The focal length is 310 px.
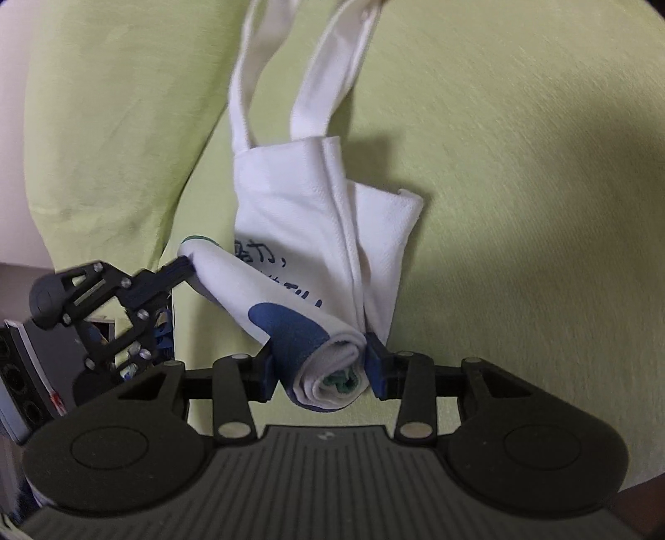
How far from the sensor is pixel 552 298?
119mm

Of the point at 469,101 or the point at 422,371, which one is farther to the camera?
the point at 469,101

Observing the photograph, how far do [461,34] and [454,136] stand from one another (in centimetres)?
8.6

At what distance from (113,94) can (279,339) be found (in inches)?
20.68

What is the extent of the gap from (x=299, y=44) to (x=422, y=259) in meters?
0.328

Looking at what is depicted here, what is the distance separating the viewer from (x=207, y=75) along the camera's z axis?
0.401m

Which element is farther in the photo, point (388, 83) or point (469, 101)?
point (388, 83)

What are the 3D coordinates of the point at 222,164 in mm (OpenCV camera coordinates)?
(-157, -165, 452)

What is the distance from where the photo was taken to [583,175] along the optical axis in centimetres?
10.7

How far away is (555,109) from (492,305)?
0.111m

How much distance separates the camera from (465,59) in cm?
15.5

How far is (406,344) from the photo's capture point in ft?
0.601

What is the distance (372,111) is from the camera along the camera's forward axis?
0.214 m

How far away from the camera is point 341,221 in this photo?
6.44 inches

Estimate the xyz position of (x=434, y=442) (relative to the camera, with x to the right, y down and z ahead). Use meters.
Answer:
(0.023, 0.035, 0.055)

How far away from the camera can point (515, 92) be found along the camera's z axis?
0.130 m

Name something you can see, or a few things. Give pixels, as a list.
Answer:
- bag [290, 216]
- handles [316, 83]

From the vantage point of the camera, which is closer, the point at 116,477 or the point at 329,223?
the point at 116,477
